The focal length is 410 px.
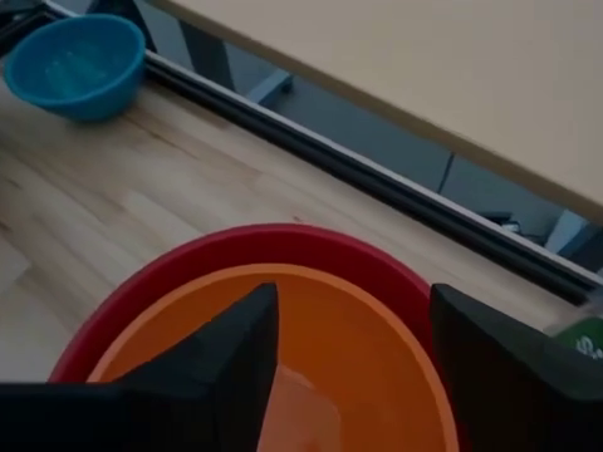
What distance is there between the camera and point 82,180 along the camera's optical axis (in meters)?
0.46

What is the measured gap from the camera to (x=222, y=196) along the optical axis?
441 millimetres

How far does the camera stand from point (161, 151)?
479 mm

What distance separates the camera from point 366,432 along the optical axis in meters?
0.27

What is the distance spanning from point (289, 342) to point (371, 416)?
0.246ft

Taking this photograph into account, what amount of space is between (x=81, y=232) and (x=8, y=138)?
7.30 inches

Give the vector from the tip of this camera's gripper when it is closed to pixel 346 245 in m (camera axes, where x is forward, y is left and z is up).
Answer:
(0.172, -0.016, 0.006)

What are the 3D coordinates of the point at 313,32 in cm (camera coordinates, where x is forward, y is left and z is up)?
(52.9, -1.6, 25.1)

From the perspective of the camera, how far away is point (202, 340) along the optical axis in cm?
7.2

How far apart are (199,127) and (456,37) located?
0.34 meters

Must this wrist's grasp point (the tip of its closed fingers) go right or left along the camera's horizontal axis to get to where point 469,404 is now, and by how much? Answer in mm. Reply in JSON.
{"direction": "right", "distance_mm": 20}

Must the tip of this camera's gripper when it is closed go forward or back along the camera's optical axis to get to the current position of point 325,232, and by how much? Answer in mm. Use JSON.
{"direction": "forward", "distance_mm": 178}

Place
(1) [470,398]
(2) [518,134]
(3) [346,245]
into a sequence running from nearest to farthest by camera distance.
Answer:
(1) [470,398]
(3) [346,245]
(2) [518,134]

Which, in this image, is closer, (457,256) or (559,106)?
(457,256)

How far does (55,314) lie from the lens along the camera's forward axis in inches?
14.95

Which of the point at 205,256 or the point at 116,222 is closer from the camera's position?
the point at 205,256

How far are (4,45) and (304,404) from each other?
0.64 m

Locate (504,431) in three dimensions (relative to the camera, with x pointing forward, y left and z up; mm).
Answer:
(70, -36, -36)

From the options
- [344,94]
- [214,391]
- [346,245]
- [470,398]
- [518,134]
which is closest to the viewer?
[214,391]

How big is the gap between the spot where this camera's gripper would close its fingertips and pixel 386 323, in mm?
165

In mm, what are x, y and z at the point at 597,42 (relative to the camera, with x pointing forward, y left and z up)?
(491, -367, 229)

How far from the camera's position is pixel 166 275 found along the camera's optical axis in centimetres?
28.4

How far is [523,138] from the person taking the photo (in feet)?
1.37

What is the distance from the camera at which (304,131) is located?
46.7 cm

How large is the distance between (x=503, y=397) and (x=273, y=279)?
0.22 m

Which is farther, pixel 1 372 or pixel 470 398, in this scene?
pixel 1 372
